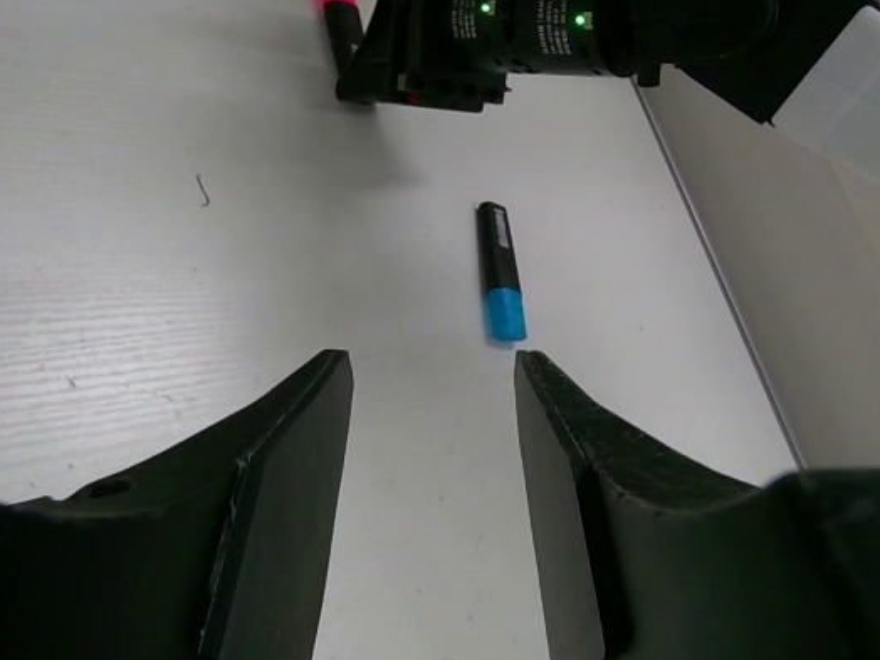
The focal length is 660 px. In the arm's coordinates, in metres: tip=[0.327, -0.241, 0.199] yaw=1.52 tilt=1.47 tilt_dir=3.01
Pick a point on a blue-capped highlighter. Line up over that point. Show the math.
Blue-capped highlighter: at (494, 230)
Where the gripper would land: (167, 514)
Error right in the picture ≈ 0.176 m
Error up in the picture ≈ 0.217 m
Picture right, in the arm's axes = (cos(yaw), sin(yaw)) = (cos(1.52), sin(1.52)) = (0.051, 0.999)
Picture up, in the arm's axes = (-sin(yaw), cos(yaw)) = (-0.999, 0.051)
Move = error right × picture right + error up × picture up = 0.176 × (0.051, 0.999) + 0.217 × (-0.999, 0.051) = (-0.208, 0.187) m
Target = tip + move = (0.327, -0.241) + (-0.208, 0.187) = (0.119, -0.054) m
Distance to move = √((-0.208)² + 0.187²) = 0.280 m
Lined up to begin with (within 0.02 m)? 0.280 ≥ 0.02, so no
